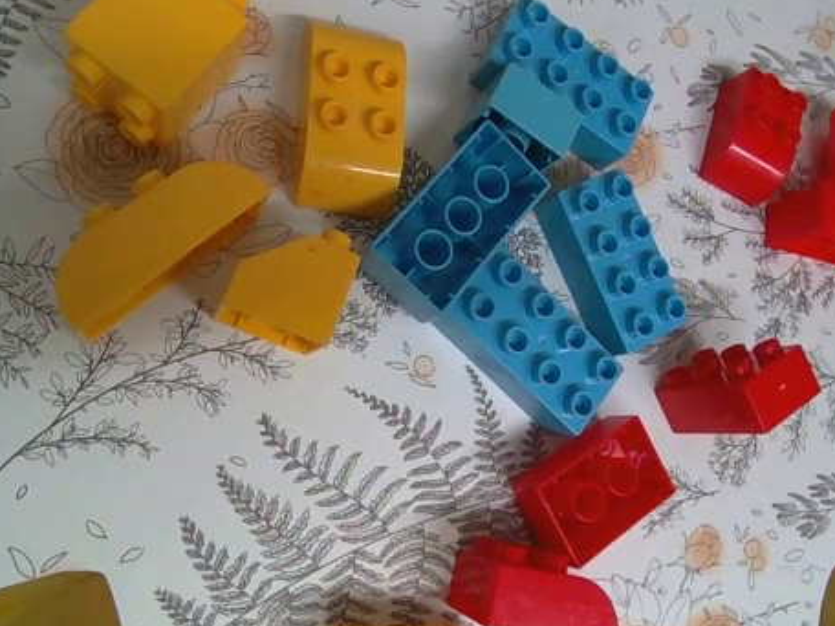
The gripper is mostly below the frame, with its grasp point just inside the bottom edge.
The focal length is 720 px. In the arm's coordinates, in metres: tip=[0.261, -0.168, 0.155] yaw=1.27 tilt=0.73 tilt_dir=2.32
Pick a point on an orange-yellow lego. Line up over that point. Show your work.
Orange-yellow lego: pixel (134, 246)
Where the gripper would land: (284, 518)
Gap right in the picture ≈ -0.046 m
Gap up in the picture ≈ 0.074 m
Picture right, in the arm's axes = (cos(yaw), sin(yaw)) = (cos(1.27), sin(1.27)) = (0.296, 0.955)
Picture up, in the arm's axes = (-sin(yaw), cos(yaw)) = (-0.955, 0.296)
Move = gap right × picture right + gap up × picture up = -0.046 × (0.296, 0.955) + 0.074 × (-0.955, 0.296) = (-0.084, -0.022) m
New position = tip + move = (0.261, -0.168) + (-0.084, -0.022) = (0.177, -0.190) m
Distance to move = √((-0.084)² + (-0.022)²) = 0.087 m
Already lined up (within 0.02 m)? 0.087 ≥ 0.02, so no
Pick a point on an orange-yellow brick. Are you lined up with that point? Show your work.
Orange-yellow brick: pixel (354, 70)
Where the gripper would land: (284, 518)
Gap right in the picture ≈ 0.014 m
Gap up in the picture ≈ 0.140 m
Picture right, in the arm's axes = (cos(yaw), sin(yaw)) = (cos(1.27), sin(1.27)) = (0.296, 0.955)
Picture up, in the arm's axes = (-sin(yaw), cos(yaw)) = (-0.955, 0.296)
Move = gap right × picture right + gap up × picture up = 0.014 × (0.296, 0.955) + 0.140 × (-0.955, 0.296) = (-0.130, 0.055) m
New position = tip + move = (0.261, -0.168) + (-0.130, 0.055) = (0.131, -0.113) m
Distance to move = √((-0.130)² + 0.055²) = 0.141 m
Lined up (within 0.02 m)? 0.141 ≥ 0.02, so no
